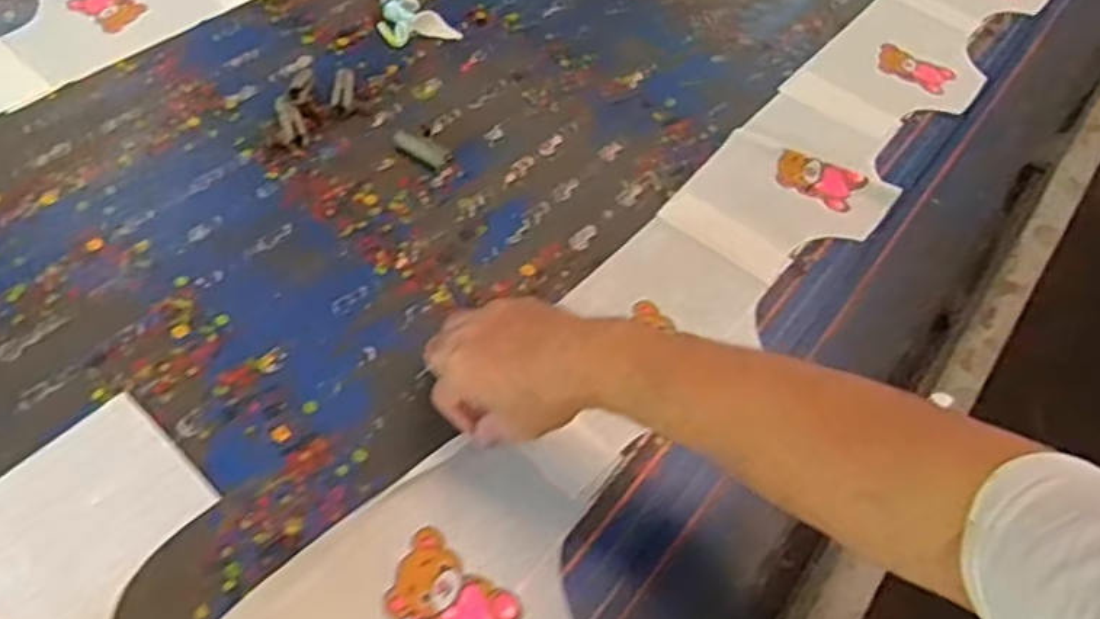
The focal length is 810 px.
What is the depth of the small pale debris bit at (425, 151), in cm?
82.2
